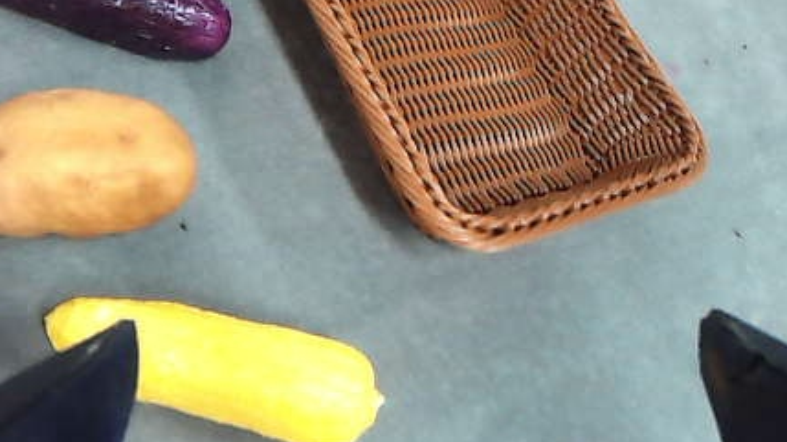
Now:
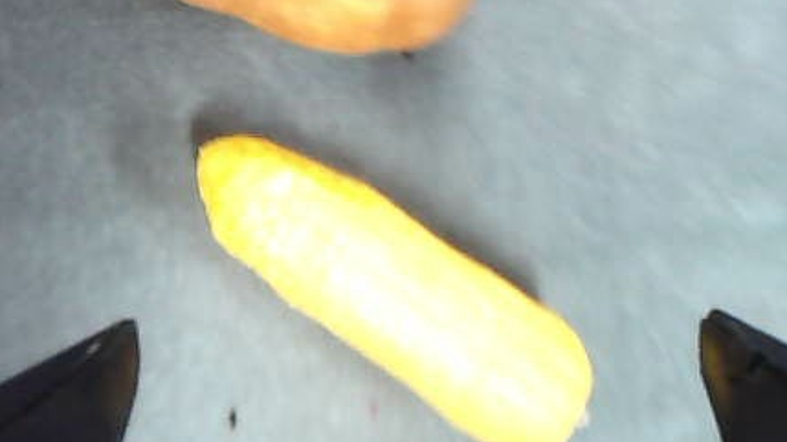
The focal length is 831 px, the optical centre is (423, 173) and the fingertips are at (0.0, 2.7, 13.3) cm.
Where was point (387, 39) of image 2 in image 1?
[149, 205]
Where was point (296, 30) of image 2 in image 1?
[86, 219]
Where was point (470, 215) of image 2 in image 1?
[265, 312]
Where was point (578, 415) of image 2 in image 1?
[374, 395]
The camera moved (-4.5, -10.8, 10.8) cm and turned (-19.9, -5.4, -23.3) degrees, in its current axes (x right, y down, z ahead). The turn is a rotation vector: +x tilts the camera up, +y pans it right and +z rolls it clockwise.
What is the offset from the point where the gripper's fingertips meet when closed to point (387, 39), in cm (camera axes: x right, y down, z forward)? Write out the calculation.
Same point in image 1: (149, 205)
Lens distortion: small
Without the rotation = (149, 205) rotated by (19.9, 5.4, 23.3) degrees = (286, -184)
Parallax in y = -184 - 39 = -223 px
Pixels from centre = -184 - 173 = -357 px
Depth = (focal length × move down - pixels from centre × move ahead) / parallax = (831 × (-10.8) - (-357) × 10.8) / (-223) = (-8974.8 - (-3855.6)) / (-223) = -5119.2 / (-223) = 23.0 cm
Right of the camera = (x - centre x) × depth / focal length = (387 - 423) × 23.0 / 831 = -1.0 cm
Down from the camera = (y - centre y) × depth / focal length = (39 - 173) × 23.0 / 831 = -3.7 cm
Offset = (right, down, depth) - fingertips = (-1.0, -3.7, 23.0) - (0.0, 2.7, 13.3) = (-1.0, -6.4, 9.7) cm
Would closing now pinch that exact spot? no
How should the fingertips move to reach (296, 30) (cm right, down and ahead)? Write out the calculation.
Same point in image 1: (86, 219)
Lens distortion: small
Without the rotation = (86, 219) rotated by (19.9, 5.4, 23.3) degrees = (222, -195)
Parallax in y = -195 - 30 = -225 px
Pixels from centre = -195 - 173 = -368 px
Depth = (focal length × move down - pixels from centre × move ahead) / parallax = (831 × (-10.8) - (-368) × 10.8) / (-225) = (-8974.8 - (-3974.4)) / (-225) = -5000.4 / (-225) = 22.2 cm
Right of the camera = (x - centre x) × depth / focal length = (296 - 423) × 22.2 / 831 = -3.4 cm
Down from the camera = (y - centre y) × depth / focal length = (30 - 173) × 22.2 / 831 = -3.8 cm
Offset = (right, down, depth) - fingertips = (-3.4, -3.8, 22.2) - (0.0, 2.7, 13.3) = (-3.4, -6.5, 8.9) cm
Would closing now pinch that exact spot? no
